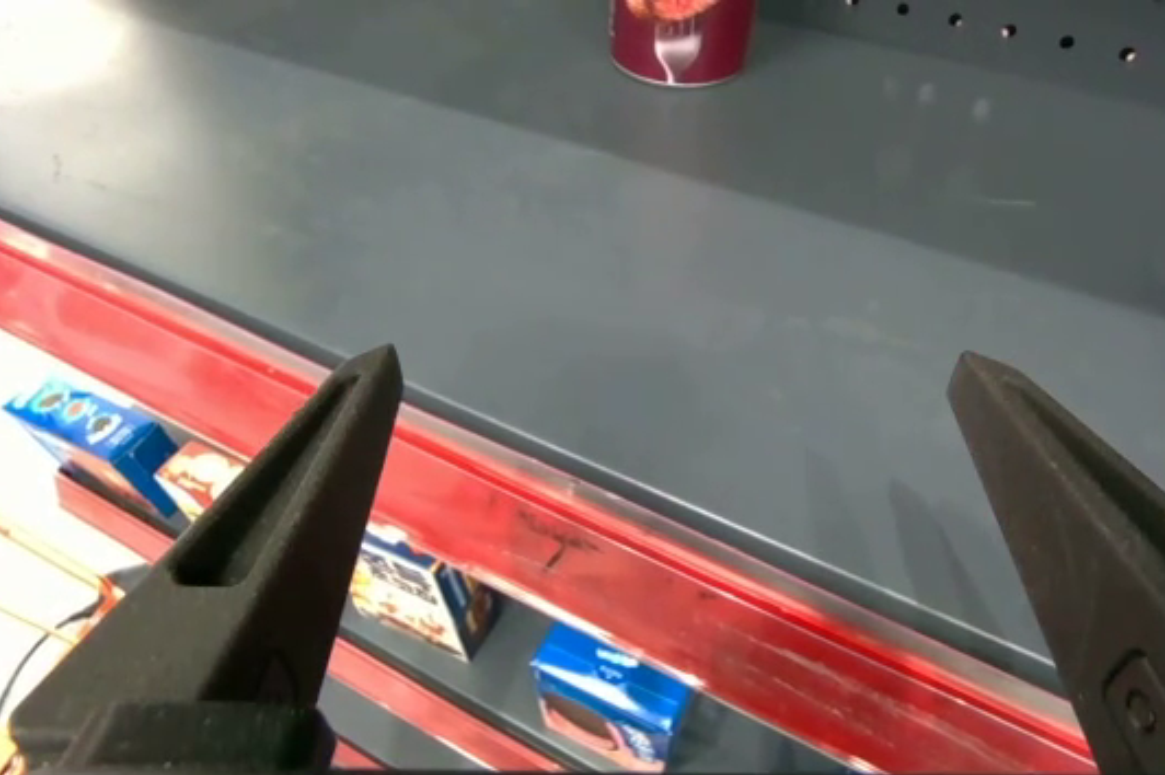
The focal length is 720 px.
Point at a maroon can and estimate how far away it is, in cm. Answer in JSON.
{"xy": [679, 36], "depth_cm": 34.1}
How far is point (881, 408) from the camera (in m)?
0.22
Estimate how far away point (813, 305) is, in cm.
24.9
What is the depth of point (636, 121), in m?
0.32
